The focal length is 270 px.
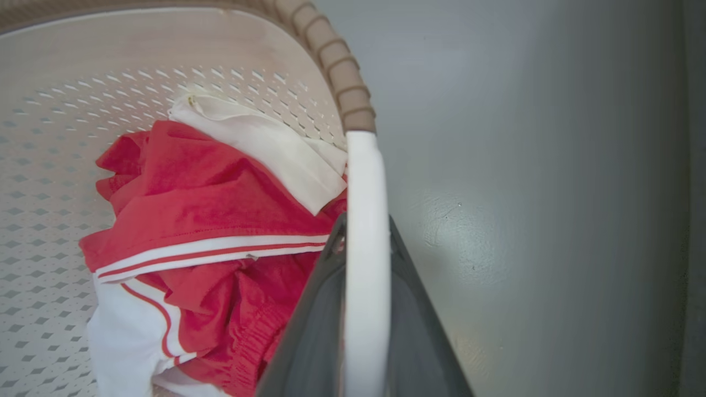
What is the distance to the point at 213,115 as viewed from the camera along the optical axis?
0.608 feet

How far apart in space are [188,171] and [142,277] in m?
0.077

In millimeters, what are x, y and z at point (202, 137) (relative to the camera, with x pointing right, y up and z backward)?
(-105, 42, -186)

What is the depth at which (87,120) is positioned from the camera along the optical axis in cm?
19.9

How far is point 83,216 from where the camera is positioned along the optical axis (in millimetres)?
217

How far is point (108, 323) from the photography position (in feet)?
0.580

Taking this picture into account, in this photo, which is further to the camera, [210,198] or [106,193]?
[106,193]

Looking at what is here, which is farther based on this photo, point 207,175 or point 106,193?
point 106,193

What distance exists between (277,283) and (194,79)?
14.8cm

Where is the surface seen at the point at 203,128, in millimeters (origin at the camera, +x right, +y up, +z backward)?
(-102, 47, -183)

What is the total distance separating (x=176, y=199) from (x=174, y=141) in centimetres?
4.1

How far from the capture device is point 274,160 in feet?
0.591

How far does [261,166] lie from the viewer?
0.587 ft

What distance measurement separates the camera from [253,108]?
187 millimetres

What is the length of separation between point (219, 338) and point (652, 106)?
0.334 metres

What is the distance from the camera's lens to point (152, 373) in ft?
0.551

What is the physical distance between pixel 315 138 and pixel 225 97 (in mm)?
69

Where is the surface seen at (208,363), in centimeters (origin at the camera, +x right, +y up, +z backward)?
(-9.1, -10.5, -16.5)

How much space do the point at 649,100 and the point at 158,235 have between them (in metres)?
0.342

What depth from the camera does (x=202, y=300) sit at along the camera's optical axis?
16.5 centimetres
